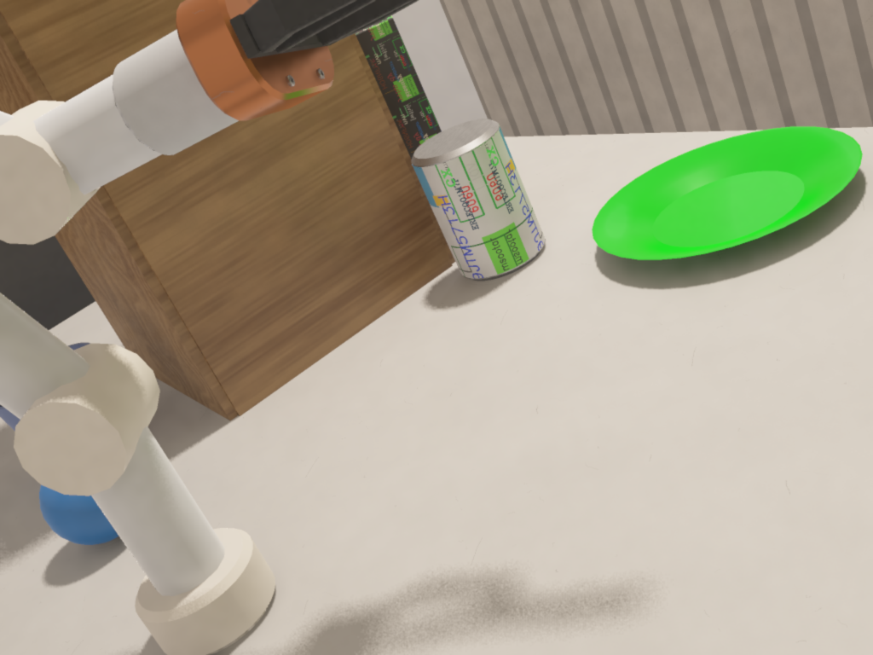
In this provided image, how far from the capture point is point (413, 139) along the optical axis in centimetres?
100.6

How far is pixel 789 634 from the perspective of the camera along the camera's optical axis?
1.343 feet

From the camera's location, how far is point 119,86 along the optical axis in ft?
1.503

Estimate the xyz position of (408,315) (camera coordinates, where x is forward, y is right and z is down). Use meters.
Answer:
(0.829, -0.022, -0.009)

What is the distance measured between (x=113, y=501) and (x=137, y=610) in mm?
73

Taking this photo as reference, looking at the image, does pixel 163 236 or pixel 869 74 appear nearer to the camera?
pixel 163 236

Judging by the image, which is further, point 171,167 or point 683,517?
point 171,167

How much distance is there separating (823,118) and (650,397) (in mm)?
636

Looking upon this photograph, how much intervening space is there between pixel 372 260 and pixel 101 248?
0.692 ft

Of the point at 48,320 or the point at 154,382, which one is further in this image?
the point at 48,320

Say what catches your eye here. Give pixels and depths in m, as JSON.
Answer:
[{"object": "can", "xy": [479, 199], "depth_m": 0.788}]

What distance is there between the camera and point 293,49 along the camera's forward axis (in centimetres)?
44.9

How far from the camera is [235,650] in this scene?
0.546 meters

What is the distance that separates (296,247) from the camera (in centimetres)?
80.0

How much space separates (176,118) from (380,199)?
15.16 inches

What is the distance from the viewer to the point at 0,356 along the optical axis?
0.488 m

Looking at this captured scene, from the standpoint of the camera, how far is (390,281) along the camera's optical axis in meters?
0.851

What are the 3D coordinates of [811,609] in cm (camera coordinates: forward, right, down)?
(41.6, 15.0, 11.3)
